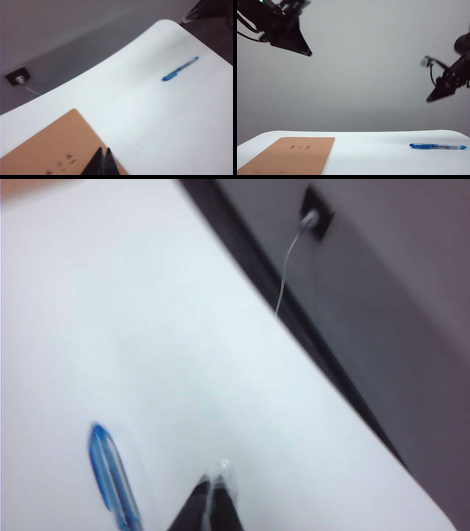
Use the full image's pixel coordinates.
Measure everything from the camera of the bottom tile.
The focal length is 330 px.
left shift needed to align gripper with the pen seen at (112, 476)? Write 1 for yes and 0 for no. Answer: 1
